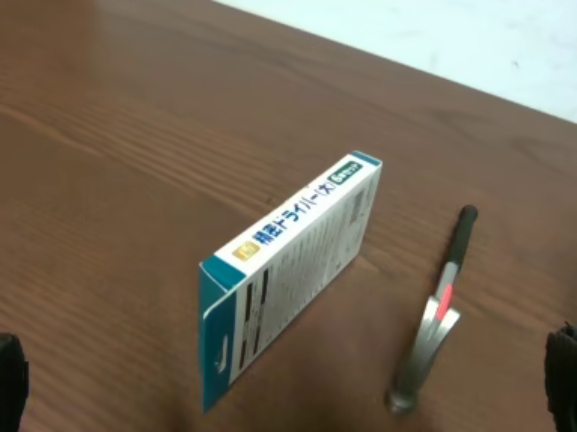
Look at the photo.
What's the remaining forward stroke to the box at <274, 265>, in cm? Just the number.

11.5

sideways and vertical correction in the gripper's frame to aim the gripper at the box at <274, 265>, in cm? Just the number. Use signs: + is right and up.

(-1.2, -6.2)

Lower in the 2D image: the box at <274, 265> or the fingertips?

the fingertips

